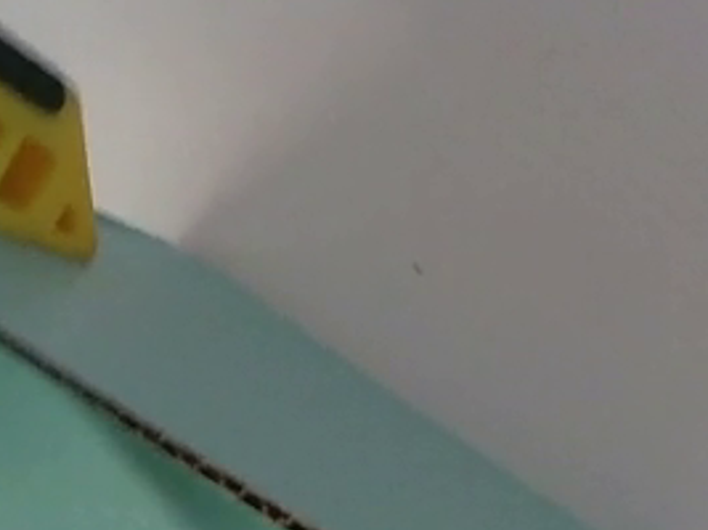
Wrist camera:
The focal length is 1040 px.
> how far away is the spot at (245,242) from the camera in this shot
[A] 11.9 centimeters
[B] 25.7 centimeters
[B]
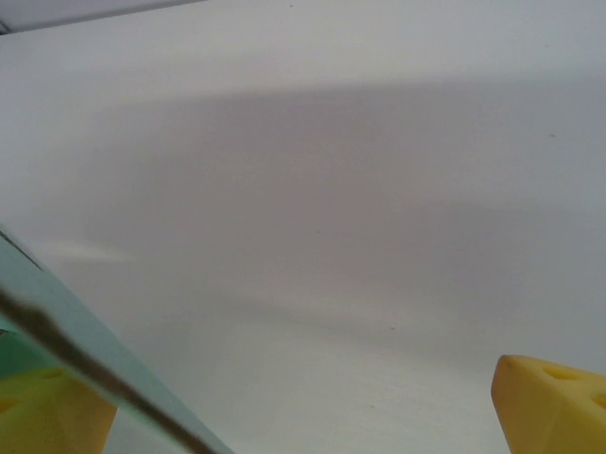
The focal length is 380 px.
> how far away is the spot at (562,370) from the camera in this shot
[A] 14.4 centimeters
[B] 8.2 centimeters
[B]
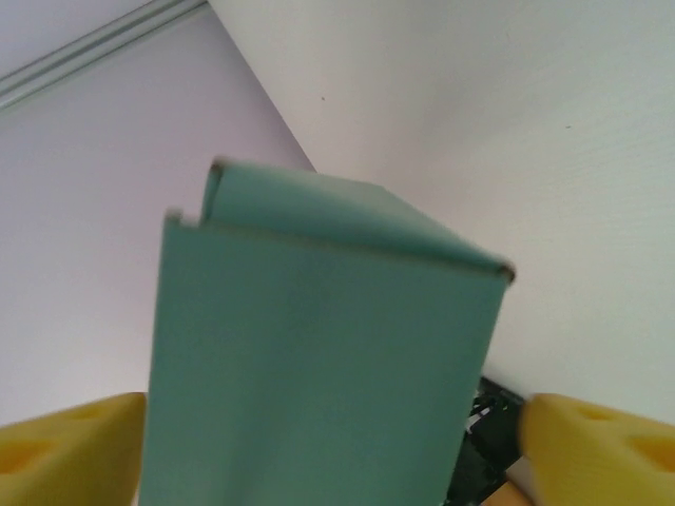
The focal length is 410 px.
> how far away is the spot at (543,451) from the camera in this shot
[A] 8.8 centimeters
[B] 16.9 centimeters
[A]
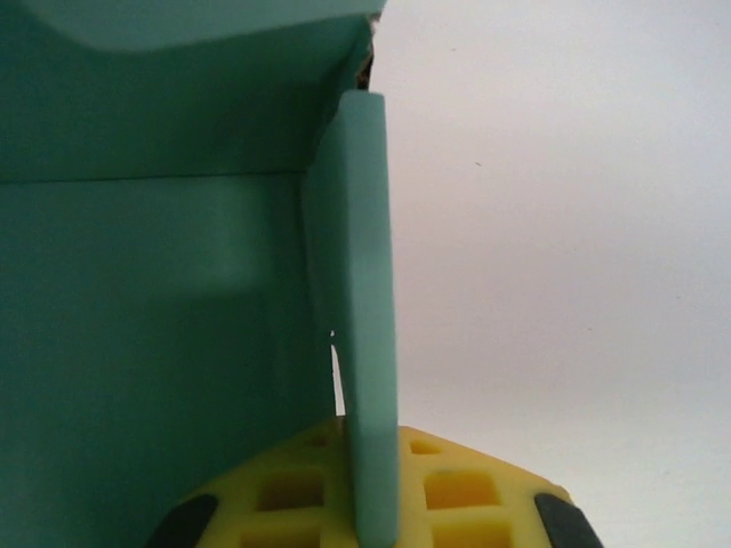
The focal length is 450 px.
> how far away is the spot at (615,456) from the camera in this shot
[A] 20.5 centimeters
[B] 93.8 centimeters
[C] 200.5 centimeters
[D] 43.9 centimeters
[A]
